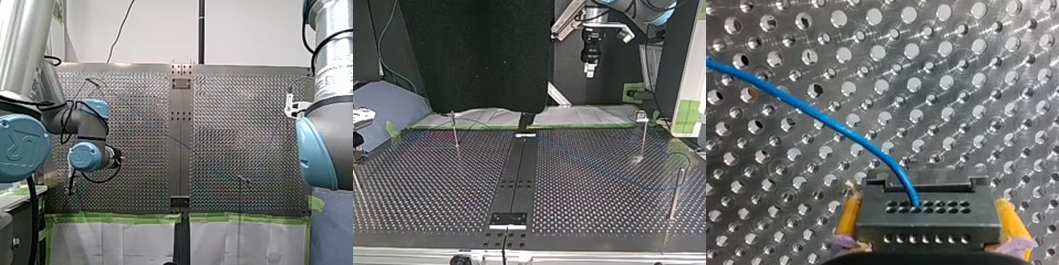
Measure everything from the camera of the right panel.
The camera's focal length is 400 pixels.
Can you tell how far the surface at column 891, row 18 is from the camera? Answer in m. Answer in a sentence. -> The surface at column 891, row 18 is at a depth of 0.232m.
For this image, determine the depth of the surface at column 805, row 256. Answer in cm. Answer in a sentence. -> The surface at column 805, row 256 has a depth from the camera of 28.7cm.
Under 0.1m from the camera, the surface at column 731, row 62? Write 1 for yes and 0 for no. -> 0
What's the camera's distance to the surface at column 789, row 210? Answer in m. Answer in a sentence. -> The surface at column 789, row 210 appears at a camera distance of 0.276m.
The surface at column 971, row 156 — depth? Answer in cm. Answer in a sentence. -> The distance between the lens and the surface at column 971, row 156 is 25.6cm.
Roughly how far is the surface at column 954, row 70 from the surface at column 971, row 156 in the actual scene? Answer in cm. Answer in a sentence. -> The real-world distance between the surface at column 954, row 70 and the surface at column 971, row 156 is approximately 5.8cm.
